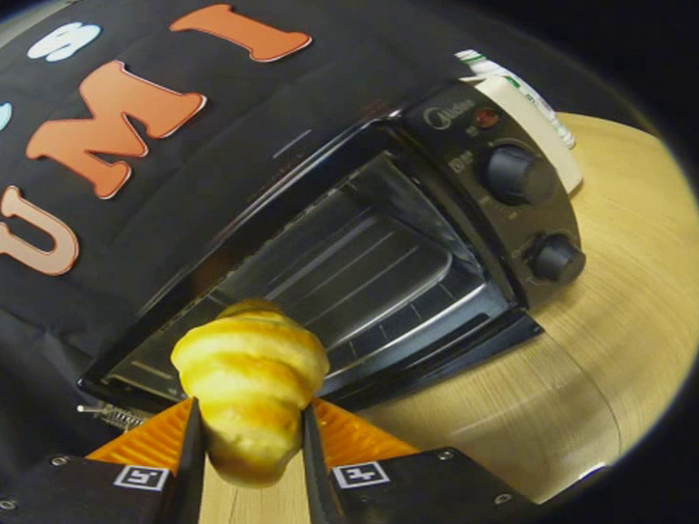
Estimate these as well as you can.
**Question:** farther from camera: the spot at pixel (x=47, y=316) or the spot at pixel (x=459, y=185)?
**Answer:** The spot at pixel (x=47, y=316).

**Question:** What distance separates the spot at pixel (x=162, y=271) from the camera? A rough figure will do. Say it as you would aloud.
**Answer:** Sixty-eight centimetres.

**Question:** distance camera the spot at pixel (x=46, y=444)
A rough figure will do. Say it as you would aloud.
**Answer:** Forty-four centimetres.

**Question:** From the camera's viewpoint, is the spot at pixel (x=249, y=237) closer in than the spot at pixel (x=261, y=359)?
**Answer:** No.

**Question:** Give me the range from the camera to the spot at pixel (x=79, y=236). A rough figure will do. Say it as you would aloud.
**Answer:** Fifty-six centimetres.

